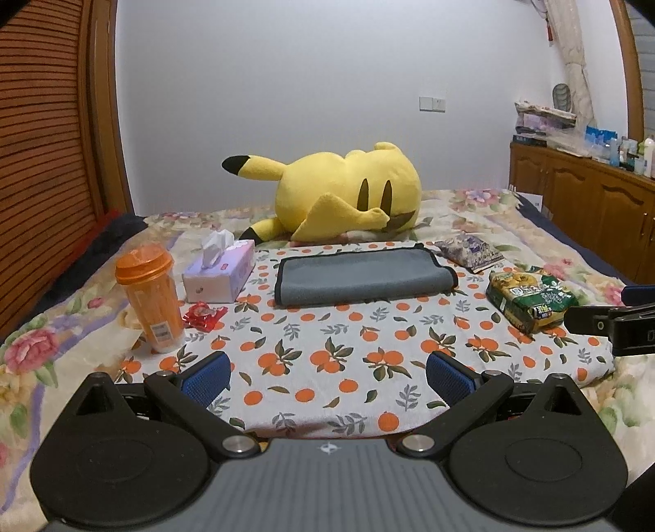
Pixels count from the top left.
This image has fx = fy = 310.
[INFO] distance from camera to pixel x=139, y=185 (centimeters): 167
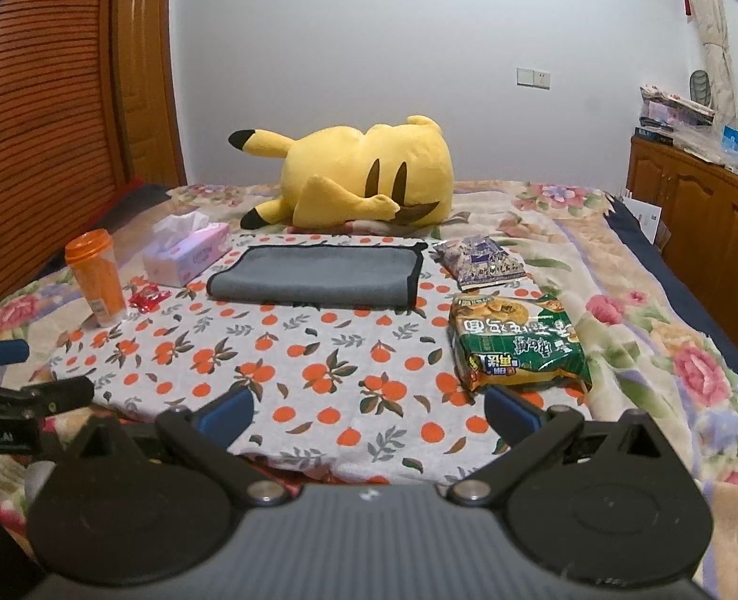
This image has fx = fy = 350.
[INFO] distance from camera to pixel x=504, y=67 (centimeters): 134
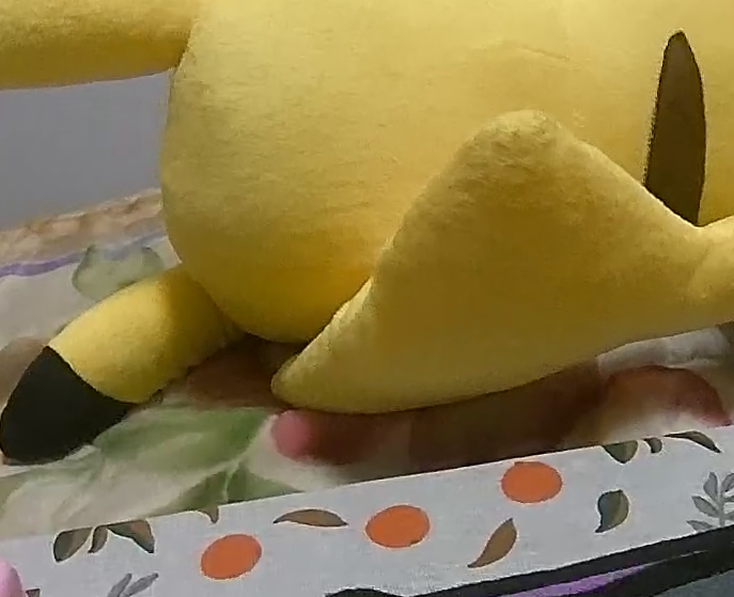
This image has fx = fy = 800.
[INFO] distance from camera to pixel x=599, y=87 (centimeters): 32
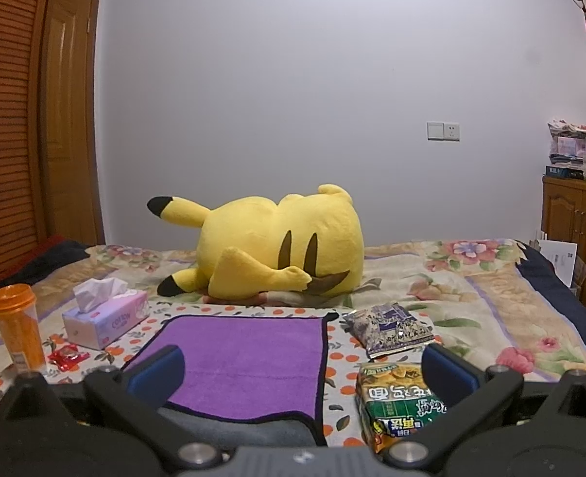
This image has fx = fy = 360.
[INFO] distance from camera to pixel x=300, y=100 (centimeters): 175
